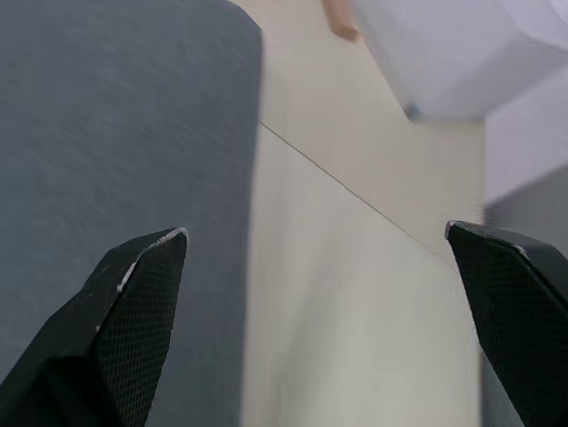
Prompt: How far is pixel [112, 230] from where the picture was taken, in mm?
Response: 162 millimeters

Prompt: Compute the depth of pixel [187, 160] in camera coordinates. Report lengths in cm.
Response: 20.2 centimeters

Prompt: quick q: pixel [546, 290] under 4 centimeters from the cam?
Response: No

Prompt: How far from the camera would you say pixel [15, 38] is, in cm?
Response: 17.8 centimeters

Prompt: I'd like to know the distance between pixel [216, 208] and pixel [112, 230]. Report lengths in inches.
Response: 2.1 inches

